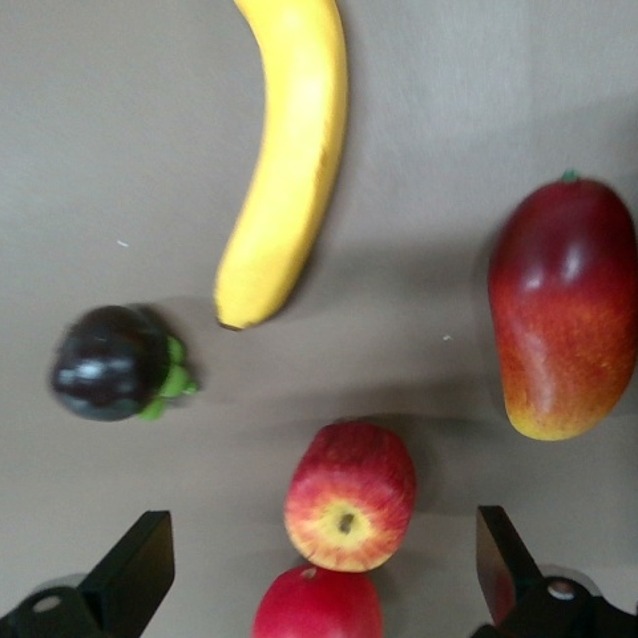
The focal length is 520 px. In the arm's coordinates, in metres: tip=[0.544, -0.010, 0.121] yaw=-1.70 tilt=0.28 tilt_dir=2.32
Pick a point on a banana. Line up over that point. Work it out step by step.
Banana: at (298, 33)
Going straight down, the gripper lands at: (383, 367)
Gap right in the image ~ -0.029 m
Gap up in the image ~ 0.160 m
Image right, in the arm's axes = (cos(yaw), sin(yaw)) = (cos(-1.70), sin(-1.70)) = (-0.129, -0.992)
Image up, in the arm's axes = (-sin(yaw), cos(yaw)) = (0.992, -0.129)
Move = gap right * image right + gap up * image up = -0.029 * (-0.129, -0.992) + 0.160 * (0.992, -0.129) = (0.162, 0.008) m
New position = tip + move = (0.544, -0.010) + (0.162, 0.008) = (0.706, -0.002) m
Distance to move = sqrt(0.162**2 + 0.008**2) = 0.162 m
Lined up before the move (within 0.02 m)? 0.162 >= 0.02, so no
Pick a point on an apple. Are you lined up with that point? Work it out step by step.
Apple: at (351, 491)
Going straight down, the gripper lands at: (383, 367)
Gap right in the image ~ -0.007 m
Gap up in the image ~ -0.038 m
Image right, in the arm's axes = (cos(yaw), sin(yaw)) = (cos(-1.70), sin(-1.70)) = (-0.129, -0.992)
Image up, in the arm's axes = (-sin(yaw), cos(yaw)) = (0.992, -0.129)
Move = gap right * image right + gap up * image up = -0.007 * (-0.129, -0.992) + (-0.038) * (0.992, -0.129) = (-0.037, 0.012) m
New position = tip + move = (0.544, -0.010) + (-0.037, 0.012) = (0.507, 0.002) m
Distance to move = sqrt((-0.037)**2 + 0.012**2) = 0.039 m
Lined up (within 0.02 m)? 0.039 >= 0.02, so no
